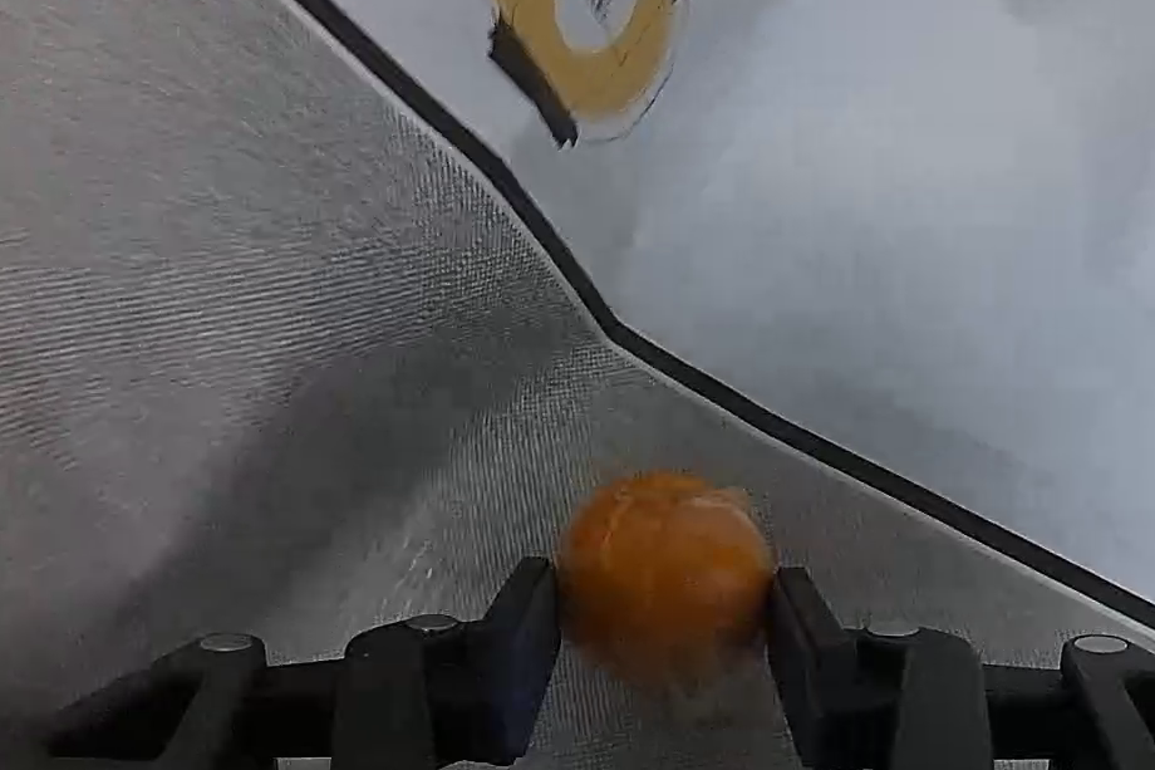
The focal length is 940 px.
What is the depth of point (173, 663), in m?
0.08
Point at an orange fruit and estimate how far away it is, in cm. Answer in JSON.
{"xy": [669, 564], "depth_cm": 13.1}
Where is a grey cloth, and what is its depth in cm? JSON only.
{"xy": [91, 325], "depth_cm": 13.4}
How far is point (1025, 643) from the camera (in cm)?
18.0
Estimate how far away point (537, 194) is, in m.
0.19
